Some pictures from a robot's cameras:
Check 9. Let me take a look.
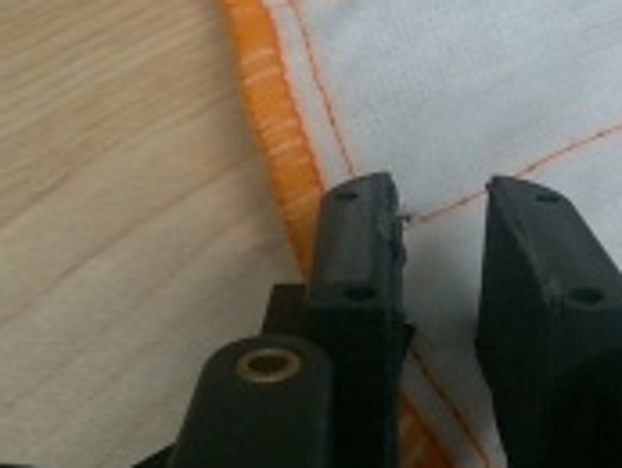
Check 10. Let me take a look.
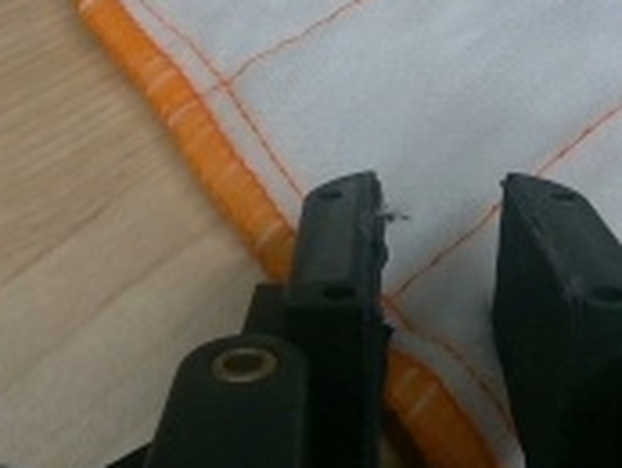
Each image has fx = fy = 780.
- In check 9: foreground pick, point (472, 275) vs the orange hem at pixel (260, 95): Point (472, 275)
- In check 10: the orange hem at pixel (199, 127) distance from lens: 13 centimetres
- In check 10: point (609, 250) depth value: 8 centimetres
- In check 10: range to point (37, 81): 14 centimetres
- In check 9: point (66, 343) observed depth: 11 centimetres
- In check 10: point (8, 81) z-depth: 14 centimetres
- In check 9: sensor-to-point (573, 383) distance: 7 centimetres
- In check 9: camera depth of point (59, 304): 11 centimetres
